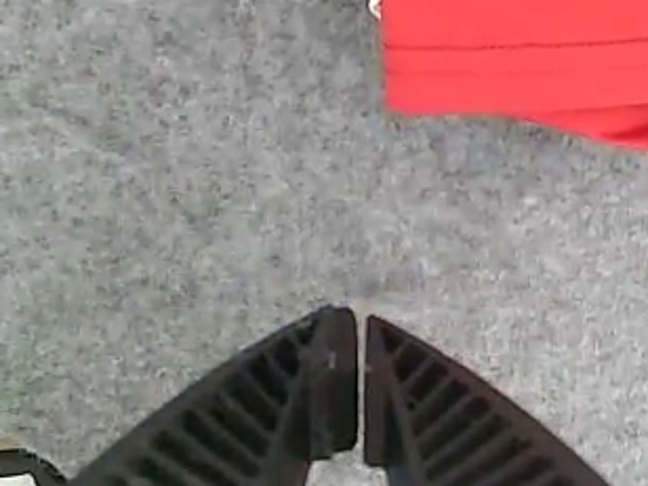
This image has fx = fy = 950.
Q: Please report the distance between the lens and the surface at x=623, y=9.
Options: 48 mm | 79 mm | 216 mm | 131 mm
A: 216 mm
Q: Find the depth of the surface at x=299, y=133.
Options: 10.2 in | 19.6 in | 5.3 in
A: 10.2 in
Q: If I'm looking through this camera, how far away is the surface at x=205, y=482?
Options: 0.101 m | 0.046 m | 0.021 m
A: 0.101 m
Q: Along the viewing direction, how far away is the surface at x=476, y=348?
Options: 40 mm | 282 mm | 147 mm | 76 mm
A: 282 mm
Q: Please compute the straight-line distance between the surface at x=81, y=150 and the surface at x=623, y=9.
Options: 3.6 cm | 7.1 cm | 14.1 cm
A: 14.1 cm
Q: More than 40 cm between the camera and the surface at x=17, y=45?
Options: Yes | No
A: No
